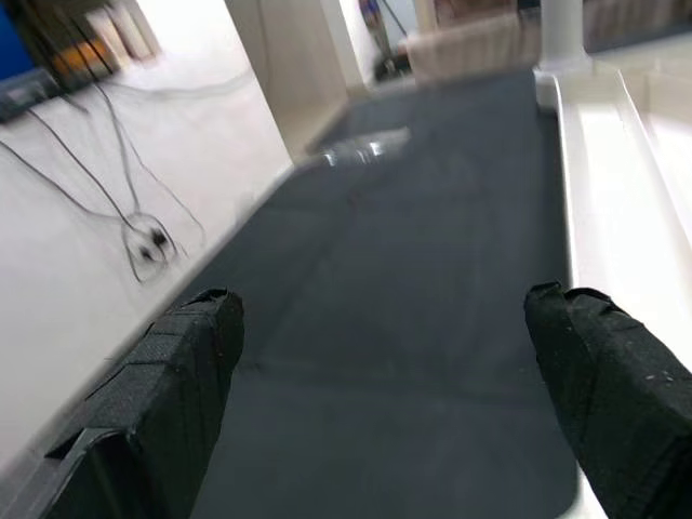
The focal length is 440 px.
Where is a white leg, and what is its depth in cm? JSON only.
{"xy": [563, 54], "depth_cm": 43.1}
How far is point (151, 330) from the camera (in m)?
0.081
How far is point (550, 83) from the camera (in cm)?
43.8
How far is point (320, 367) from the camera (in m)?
0.280
